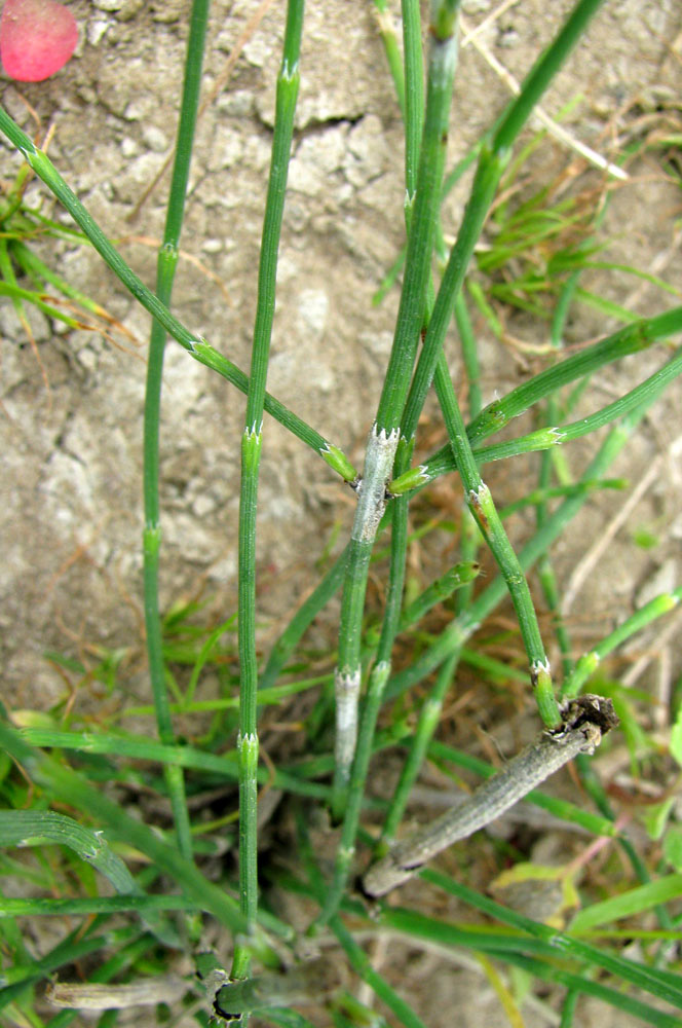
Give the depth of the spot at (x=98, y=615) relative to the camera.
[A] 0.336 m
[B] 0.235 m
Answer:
[B]
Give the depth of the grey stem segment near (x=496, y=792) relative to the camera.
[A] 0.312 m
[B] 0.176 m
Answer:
[B]
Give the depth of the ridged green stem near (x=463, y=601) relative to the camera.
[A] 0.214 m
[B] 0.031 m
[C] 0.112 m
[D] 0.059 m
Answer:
[A]
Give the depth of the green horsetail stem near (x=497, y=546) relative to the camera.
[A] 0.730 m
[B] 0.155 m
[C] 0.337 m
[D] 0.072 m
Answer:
[B]
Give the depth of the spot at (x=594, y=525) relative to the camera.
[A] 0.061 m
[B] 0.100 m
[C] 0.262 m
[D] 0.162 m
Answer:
[C]
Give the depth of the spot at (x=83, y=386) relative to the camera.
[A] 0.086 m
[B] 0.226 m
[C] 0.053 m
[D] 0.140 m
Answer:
[B]
